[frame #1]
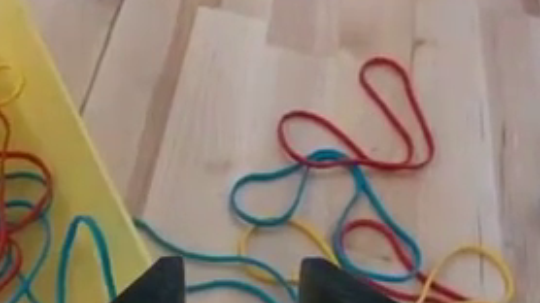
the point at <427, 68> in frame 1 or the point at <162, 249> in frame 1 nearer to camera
point at <162, 249> in frame 1
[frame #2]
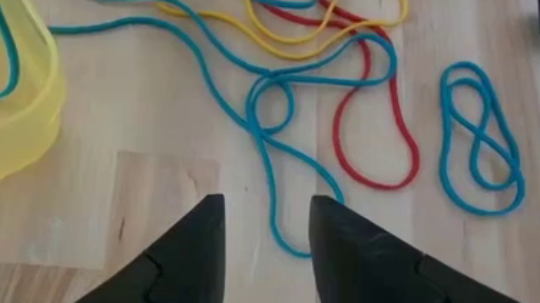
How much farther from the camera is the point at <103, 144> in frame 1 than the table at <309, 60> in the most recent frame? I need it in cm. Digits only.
8.7
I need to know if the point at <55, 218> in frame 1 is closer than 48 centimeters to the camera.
Yep
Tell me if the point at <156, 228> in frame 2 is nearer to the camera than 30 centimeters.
Yep
